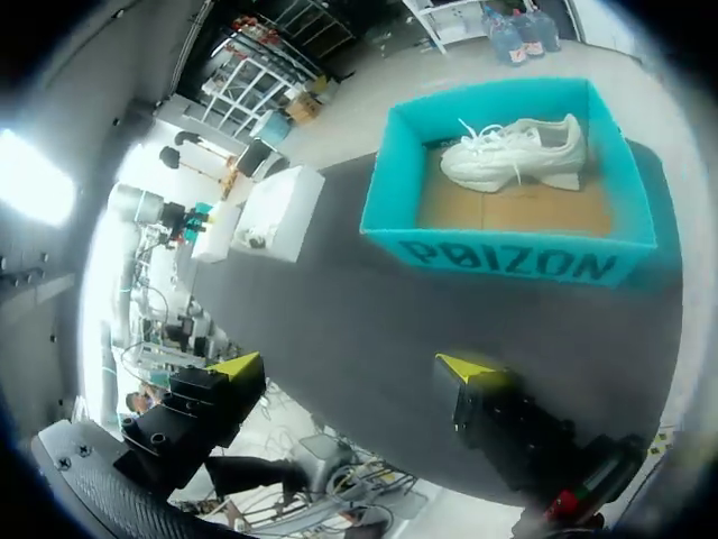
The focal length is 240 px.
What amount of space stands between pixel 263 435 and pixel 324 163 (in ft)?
9.045

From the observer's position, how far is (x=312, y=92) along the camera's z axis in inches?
102.65

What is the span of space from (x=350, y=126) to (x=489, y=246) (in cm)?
244.4

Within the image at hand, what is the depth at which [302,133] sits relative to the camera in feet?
9.572

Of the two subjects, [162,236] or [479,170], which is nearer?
[479,170]

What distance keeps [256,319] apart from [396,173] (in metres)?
0.659

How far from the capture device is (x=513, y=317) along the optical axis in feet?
0.993

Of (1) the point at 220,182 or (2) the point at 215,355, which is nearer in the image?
(2) the point at 215,355

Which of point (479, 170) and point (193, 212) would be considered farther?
point (193, 212)

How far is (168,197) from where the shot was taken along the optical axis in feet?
10.690

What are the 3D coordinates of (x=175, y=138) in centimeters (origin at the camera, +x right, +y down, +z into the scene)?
(-336.3, -251.9, 304.9)

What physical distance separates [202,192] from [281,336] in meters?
4.412

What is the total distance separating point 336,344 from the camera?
517 millimetres

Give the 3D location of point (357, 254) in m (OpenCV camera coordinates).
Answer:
(0.013, -0.038, 0.551)

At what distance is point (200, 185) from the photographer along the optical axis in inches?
144.85

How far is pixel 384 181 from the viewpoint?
372 mm

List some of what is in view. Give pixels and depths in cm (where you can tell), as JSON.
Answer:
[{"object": "teal cardboard shoebox", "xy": [504, 254], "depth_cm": 25.1}, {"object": "black table", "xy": [369, 303], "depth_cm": 49.1}, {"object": "white lace-up shoe", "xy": [516, 152]}]

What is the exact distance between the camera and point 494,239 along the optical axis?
0.225 meters
